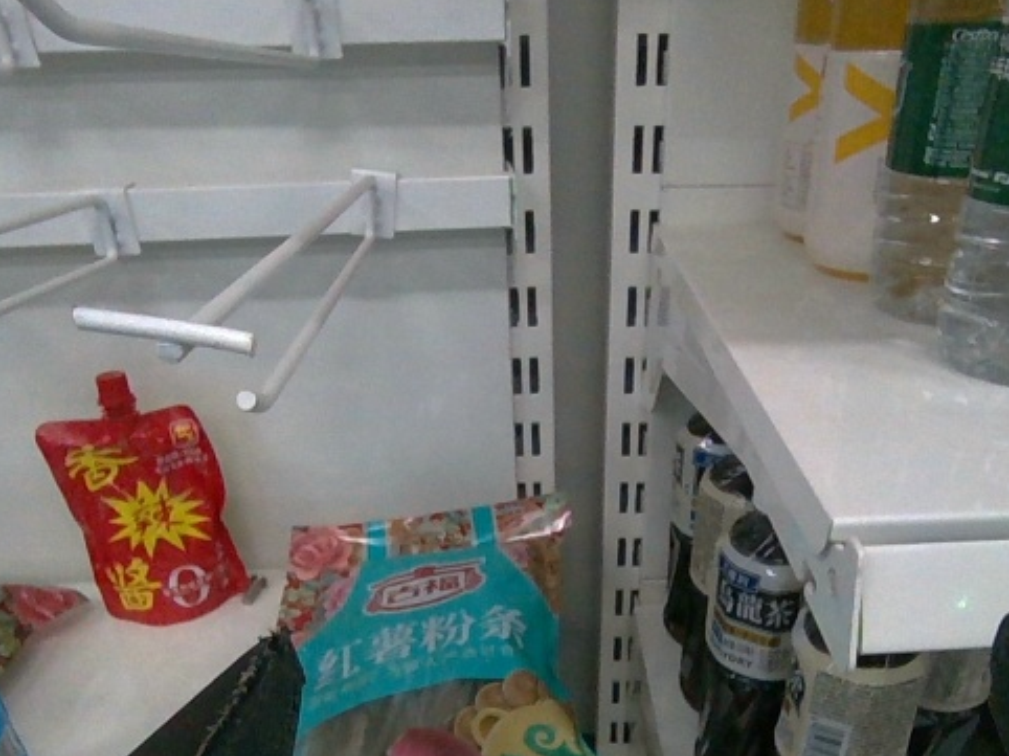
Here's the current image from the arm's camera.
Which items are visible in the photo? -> The photo shows a red spouted pouch, a teal floral food package, several drink bottles, white shelves, white metal display hooks and part of a dark object at the bottom edge.
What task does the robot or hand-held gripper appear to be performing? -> Handling packaged goods at store shelves.
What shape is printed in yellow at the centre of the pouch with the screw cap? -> A jagged yellow starburst is printed at the centre of the pouch.
For the red pouch near (151, 512), is its width over 54 millimeters? Reply YES or NO. -> YES.
